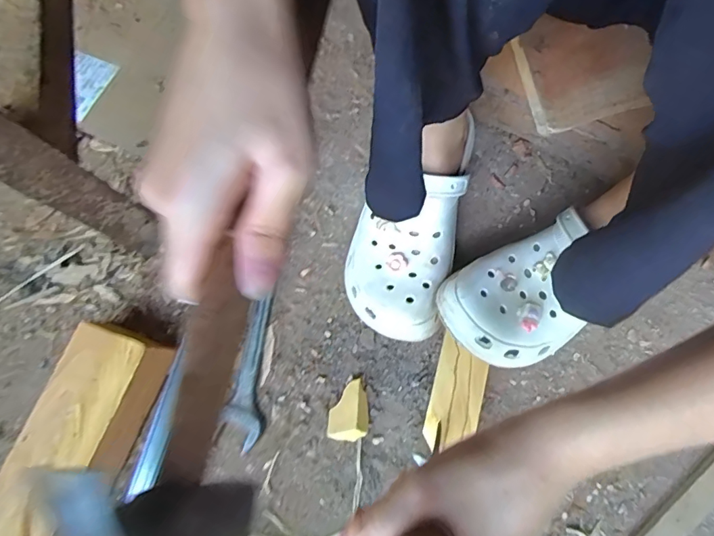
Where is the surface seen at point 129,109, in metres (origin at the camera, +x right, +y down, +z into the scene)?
(-0.236, -0.170, 0.555)

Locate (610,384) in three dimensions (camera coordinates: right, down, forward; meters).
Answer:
(0.121, 0.056, 0.210)

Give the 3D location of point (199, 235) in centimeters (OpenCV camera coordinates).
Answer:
(-6.2, -1.3, 20.6)

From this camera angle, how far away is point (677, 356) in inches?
8.08

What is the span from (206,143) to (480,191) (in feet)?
1.156

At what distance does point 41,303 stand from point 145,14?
33.6cm

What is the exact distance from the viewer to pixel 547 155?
1.608 ft

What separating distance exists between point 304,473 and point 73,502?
31.9cm

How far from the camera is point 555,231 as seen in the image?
1.248ft

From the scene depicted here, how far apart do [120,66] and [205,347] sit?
0.483 metres

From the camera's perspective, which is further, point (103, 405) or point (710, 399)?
point (103, 405)

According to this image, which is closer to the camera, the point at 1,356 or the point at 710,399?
the point at 710,399

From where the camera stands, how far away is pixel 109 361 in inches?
17.79

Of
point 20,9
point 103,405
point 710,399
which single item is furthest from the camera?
point 103,405

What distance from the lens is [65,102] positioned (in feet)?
1.278

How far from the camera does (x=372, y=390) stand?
0.456 meters

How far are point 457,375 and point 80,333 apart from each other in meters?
0.329

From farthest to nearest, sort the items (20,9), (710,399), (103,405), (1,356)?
(1,356)
(103,405)
(20,9)
(710,399)

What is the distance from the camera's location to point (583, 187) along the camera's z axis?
475 millimetres

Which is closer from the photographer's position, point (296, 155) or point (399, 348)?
point (296, 155)

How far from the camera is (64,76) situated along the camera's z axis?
0.397m

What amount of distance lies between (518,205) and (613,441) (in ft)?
1.052

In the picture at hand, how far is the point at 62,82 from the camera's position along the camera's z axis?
0.393 metres
